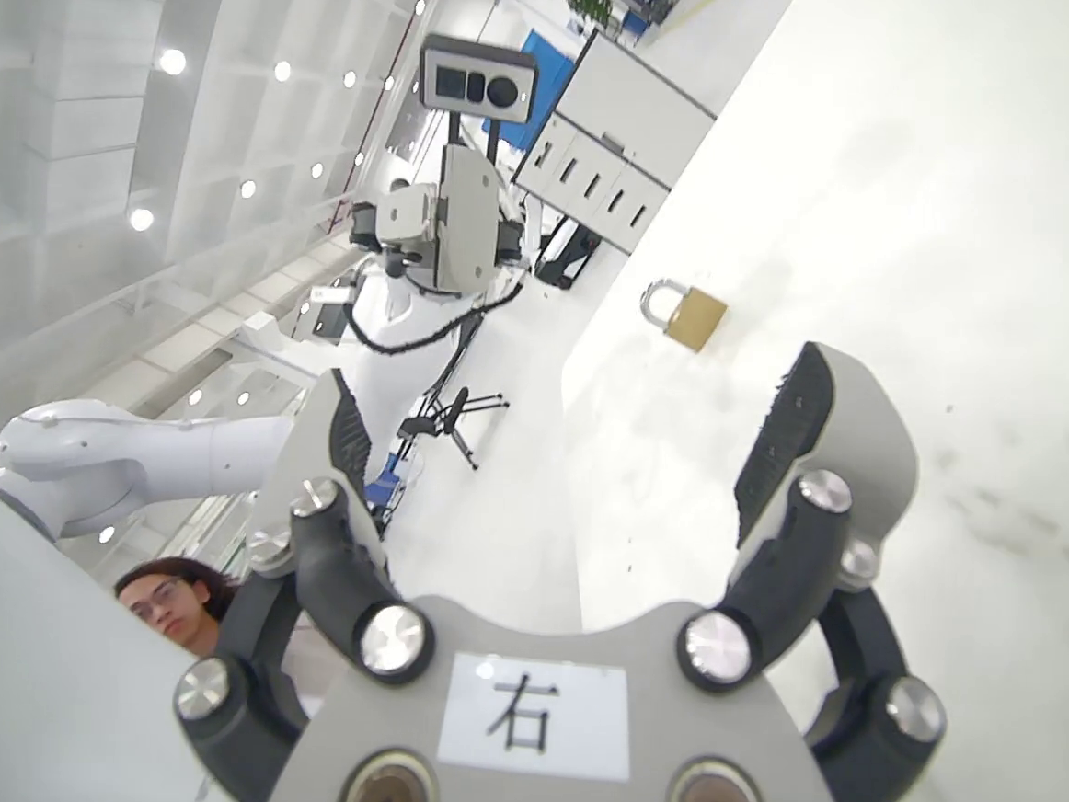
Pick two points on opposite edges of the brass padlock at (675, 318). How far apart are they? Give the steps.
Physical size ~ 4.1 cm
Opposite edges: (666, 335), (693, 288)
Apparent size = sqrt((693 - 666)**2 + (335 - 288)**2) = 54 px
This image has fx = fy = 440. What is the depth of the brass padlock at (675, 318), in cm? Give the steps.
Depth = focal length * physical size / apparent size = 440 * 4.1 / 54 = 33.4 cm
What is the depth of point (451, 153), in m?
0.176
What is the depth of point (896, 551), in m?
0.154
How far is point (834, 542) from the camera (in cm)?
6.6
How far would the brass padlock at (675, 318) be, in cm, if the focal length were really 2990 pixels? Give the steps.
Depth = focal length * physical size / apparent size = 2990 * 4.1 / 54 = 227.0 cm
